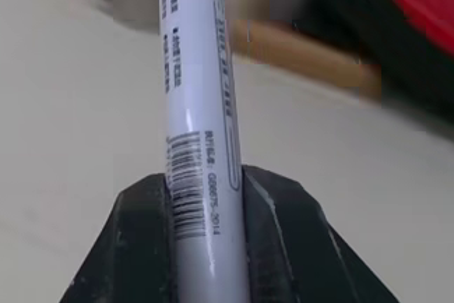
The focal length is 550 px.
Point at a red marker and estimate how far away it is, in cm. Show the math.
Location: (203, 123)
Opposite edges: (165, 87), (232, 82)
Span in the image = sqrt((232 - 165)^2 + (87 - 82)^2) = 67 px
Physical span: about 1.2 cm
Distance from the camera = focal length * physical span / span in the image = 550 * 1.2 / 67 = 9.9 cm
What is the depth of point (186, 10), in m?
0.106
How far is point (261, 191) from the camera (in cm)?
8.4
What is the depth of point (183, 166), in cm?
9.2
